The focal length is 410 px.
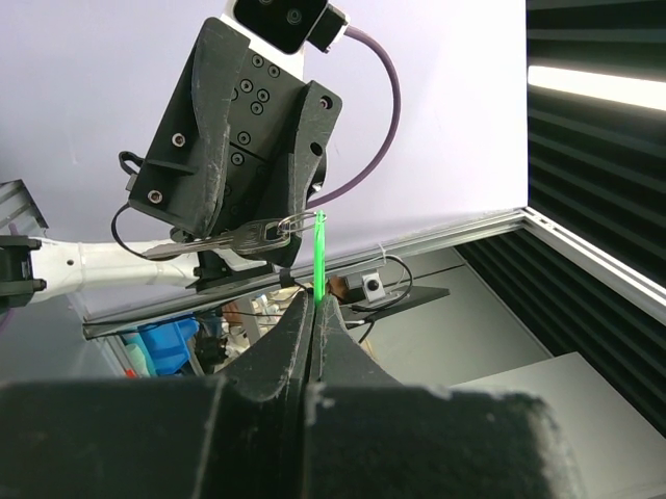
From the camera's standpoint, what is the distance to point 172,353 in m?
1.066

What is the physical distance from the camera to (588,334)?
102.18 inches

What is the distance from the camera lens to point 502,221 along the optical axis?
84.2 cm

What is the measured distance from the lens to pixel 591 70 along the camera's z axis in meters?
2.116

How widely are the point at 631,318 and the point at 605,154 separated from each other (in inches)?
35.79

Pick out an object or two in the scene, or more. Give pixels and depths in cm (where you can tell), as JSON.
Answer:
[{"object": "ring", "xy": [299, 221]}, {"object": "key", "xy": [250, 238], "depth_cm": 19.4}]

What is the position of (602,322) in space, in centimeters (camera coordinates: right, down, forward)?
(164.2, 41.5, 245.0)

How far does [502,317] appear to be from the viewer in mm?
3419

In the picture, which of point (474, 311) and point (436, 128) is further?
point (474, 311)

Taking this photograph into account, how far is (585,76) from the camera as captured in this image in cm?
204.9

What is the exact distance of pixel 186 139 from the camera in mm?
198

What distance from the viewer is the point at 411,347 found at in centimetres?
331.0

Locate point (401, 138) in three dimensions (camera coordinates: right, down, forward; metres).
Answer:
(0.131, -0.214, 0.759)

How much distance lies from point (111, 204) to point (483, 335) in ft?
10.269

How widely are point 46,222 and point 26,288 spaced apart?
0.371 metres

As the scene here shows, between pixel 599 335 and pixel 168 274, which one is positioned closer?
pixel 168 274

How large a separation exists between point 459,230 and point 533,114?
226.6 cm

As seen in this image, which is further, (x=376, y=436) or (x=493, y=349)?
(x=493, y=349)
